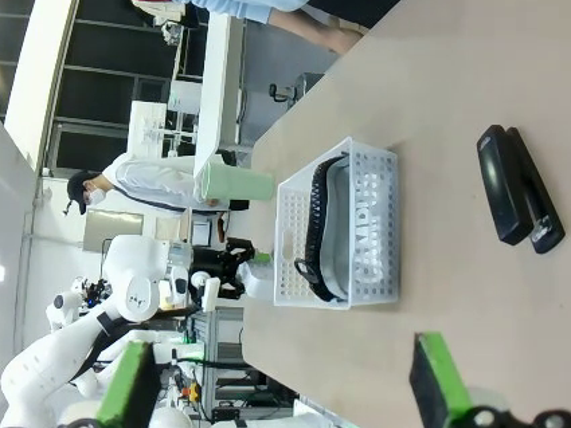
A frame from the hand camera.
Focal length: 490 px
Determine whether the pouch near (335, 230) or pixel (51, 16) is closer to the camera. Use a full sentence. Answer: The pouch near (335, 230) and pixel (51, 16) differ in depth, and the closer of them is the pouch near (335, 230).
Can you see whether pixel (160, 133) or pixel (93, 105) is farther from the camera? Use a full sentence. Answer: Between pixel (93, 105) and pixel (160, 133), the one that lies farther from the camera is pixel (93, 105).
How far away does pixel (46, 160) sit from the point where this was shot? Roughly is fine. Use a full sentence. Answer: The z-distance from the camera to pixel (46, 160) is 4.9 m.
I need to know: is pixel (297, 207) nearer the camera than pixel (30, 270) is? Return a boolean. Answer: True
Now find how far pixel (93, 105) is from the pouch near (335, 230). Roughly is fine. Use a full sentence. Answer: The Euclidean distance from the pouch near (335, 230) to pixel (93, 105) measures 5.0 m.
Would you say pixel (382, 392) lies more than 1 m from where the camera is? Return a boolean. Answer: False
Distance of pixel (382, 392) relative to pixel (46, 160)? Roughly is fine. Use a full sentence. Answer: Pixel (46, 160) and pixel (382, 392) sit about 5.1 m from each other.
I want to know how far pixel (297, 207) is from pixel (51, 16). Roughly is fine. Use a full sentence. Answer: Pixel (51, 16) lies at a distance from pixel (297, 207) of about 4.7 m.
